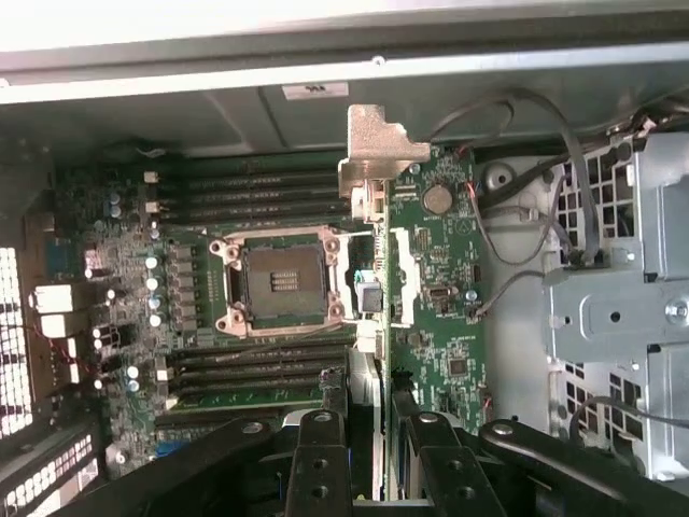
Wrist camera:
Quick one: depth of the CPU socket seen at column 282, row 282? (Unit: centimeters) about 30.4 centimeters
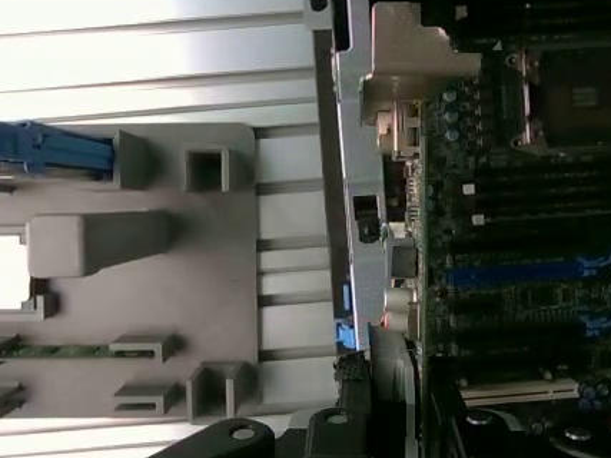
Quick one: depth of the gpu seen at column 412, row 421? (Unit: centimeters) about 13.0 centimeters
